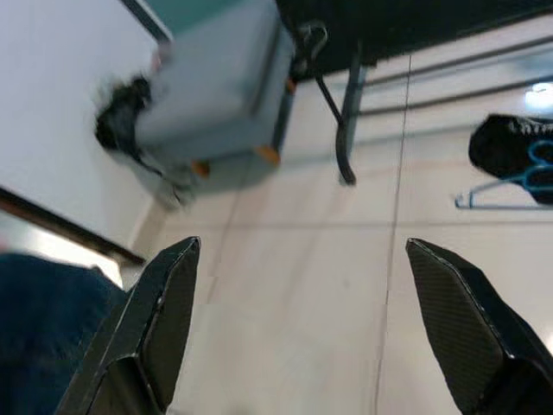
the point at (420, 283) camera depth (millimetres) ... 104
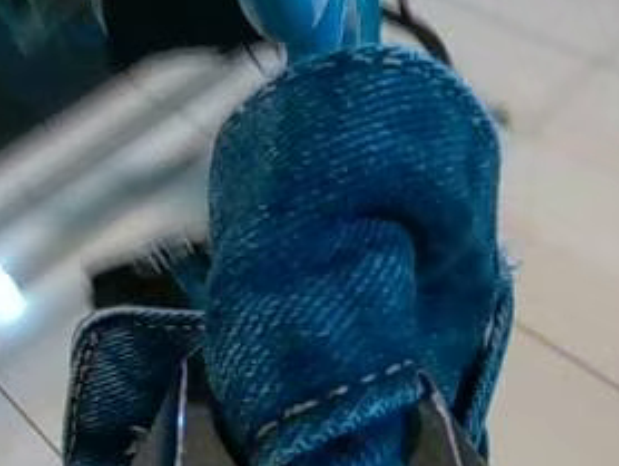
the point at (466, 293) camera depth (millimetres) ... 103
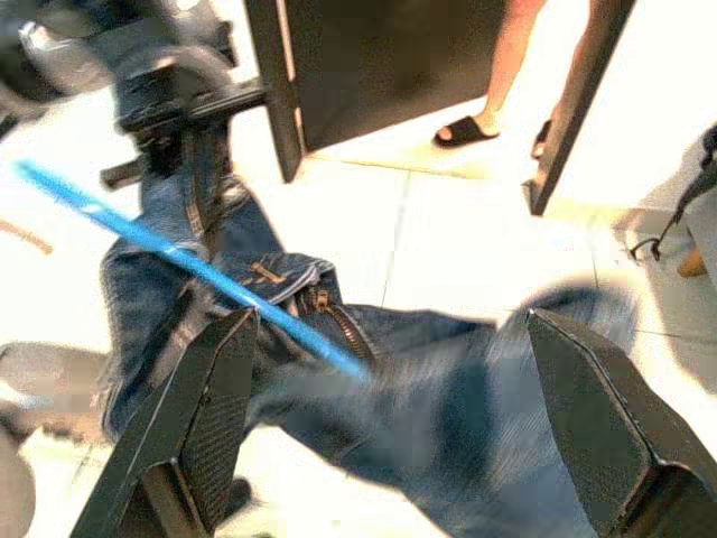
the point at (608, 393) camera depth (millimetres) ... 77
